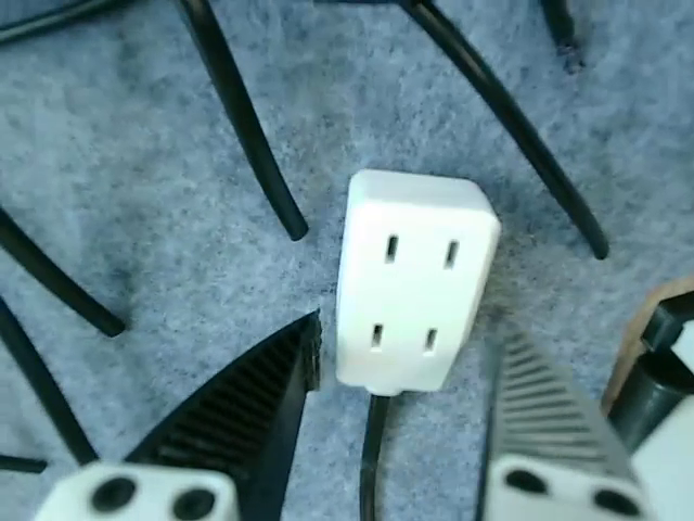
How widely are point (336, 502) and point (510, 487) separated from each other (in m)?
0.106

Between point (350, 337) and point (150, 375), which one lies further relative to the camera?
point (150, 375)

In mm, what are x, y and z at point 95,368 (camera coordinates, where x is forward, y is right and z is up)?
(144, -73, -31)

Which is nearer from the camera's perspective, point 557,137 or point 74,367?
point 557,137

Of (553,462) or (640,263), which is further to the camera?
(640,263)

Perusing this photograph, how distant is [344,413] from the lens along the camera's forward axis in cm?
15.0

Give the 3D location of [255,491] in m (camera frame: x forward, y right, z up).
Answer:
(0.082, -0.015, -0.038)

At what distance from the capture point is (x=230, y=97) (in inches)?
3.97

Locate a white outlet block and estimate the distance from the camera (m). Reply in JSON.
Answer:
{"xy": [412, 272], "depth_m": 0.109}

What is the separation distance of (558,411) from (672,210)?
0.065m

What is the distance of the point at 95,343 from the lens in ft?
0.460

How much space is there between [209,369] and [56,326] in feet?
0.143

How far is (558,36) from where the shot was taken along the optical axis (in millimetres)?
105

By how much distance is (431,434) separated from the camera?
153 millimetres

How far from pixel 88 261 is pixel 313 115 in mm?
71

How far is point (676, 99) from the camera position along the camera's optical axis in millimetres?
112

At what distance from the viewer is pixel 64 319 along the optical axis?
0.450 feet

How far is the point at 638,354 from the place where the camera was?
0.457 feet
